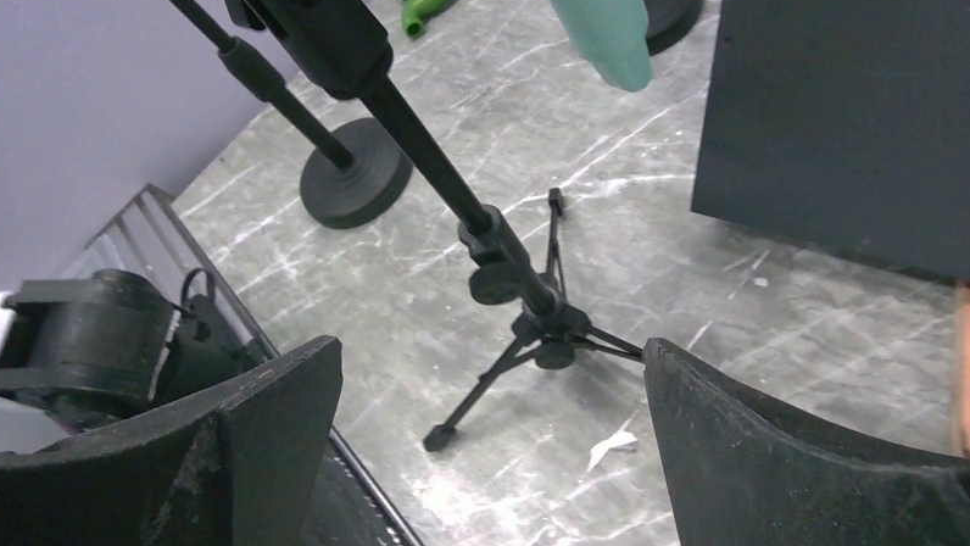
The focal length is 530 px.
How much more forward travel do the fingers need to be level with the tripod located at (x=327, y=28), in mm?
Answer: Approx. 39 mm.
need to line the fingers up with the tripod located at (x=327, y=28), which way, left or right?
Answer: Hmm, left.
